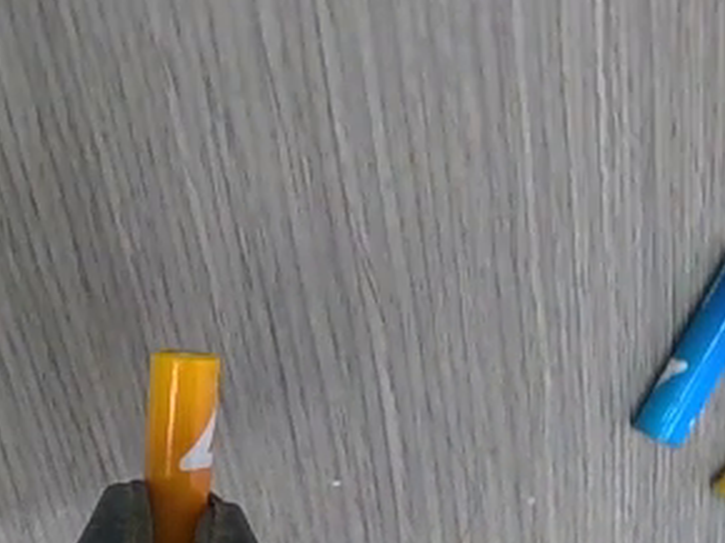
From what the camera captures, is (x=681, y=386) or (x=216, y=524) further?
(x=681, y=386)

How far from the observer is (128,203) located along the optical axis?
0.513ft

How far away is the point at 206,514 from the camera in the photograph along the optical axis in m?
0.125

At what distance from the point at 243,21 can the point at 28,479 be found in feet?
0.274

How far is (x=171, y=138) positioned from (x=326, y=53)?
0.097ft

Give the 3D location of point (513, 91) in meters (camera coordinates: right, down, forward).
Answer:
(0.026, -0.031, 0.186)

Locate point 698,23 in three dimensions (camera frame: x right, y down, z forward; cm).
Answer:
(6.1, -4.5, 20.1)

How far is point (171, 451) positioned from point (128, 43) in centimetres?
6.4

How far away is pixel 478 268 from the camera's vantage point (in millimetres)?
193

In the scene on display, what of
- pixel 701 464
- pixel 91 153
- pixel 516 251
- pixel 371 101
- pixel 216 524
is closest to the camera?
pixel 216 524

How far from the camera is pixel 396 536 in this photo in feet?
0.659

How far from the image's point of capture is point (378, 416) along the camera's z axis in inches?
7.51

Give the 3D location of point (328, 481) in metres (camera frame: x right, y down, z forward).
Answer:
(-0.007, 0.041, 0.189)

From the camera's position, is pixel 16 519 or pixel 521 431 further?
pixel 521 431

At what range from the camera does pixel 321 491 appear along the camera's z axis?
18.9 cm

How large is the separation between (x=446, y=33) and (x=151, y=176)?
0.057 metres

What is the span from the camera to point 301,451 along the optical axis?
0.184 m

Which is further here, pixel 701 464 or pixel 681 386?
pixel 701 464

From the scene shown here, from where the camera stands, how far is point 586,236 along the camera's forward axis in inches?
7.98

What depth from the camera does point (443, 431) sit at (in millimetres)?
199

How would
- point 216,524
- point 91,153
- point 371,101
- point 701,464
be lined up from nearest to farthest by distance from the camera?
point 216,524 → point 91,153 → point 371,101 → point 701,464

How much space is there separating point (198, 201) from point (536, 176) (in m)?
0.066
